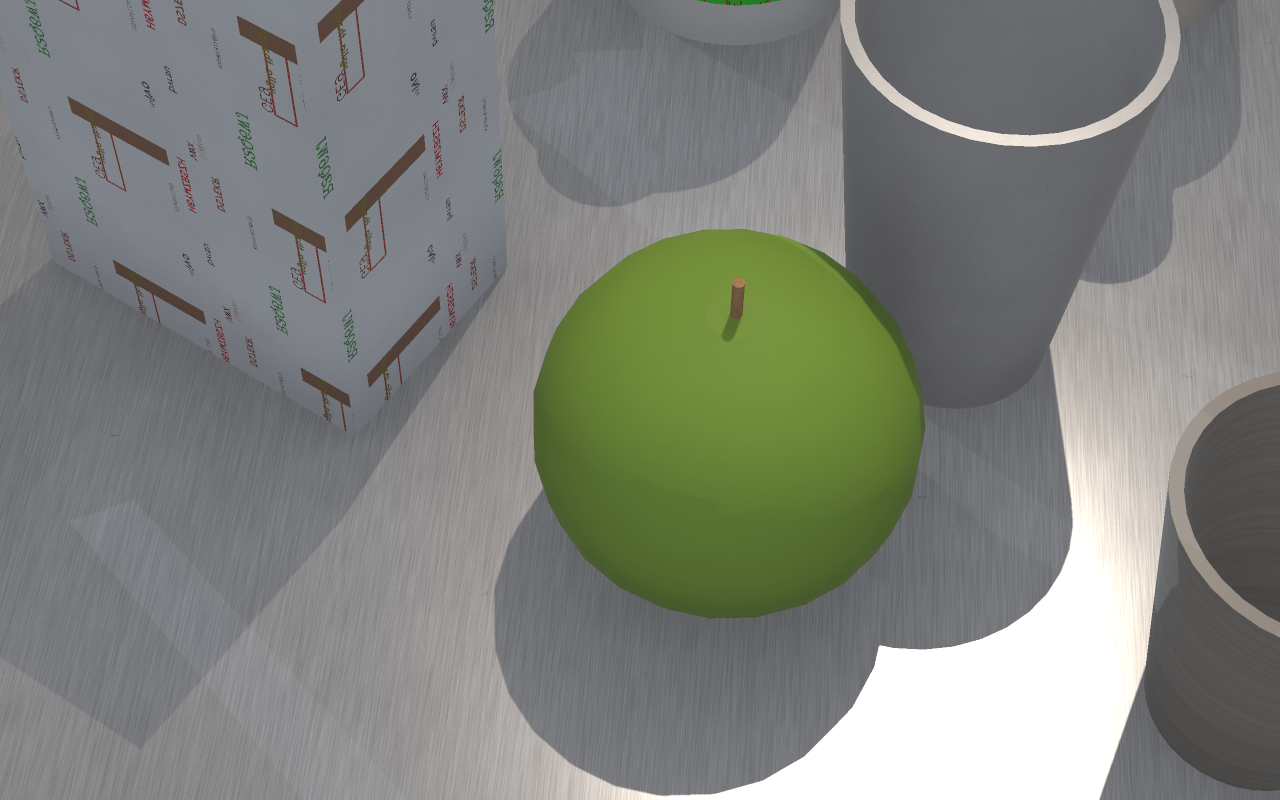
Input: What's the camera depth reading for the spot at 786,416? (Unit: mm)
Output: 456 millimeters
Input: Based on this photo, what's the distance between the cup at pixel 981,199 and the spot at 786,416? (Unit: mm)
Output: 62 millimeters
Input: Give me the range from the camera to the spot at 484,209. (Unit: mm)
Output: 541 millimeters
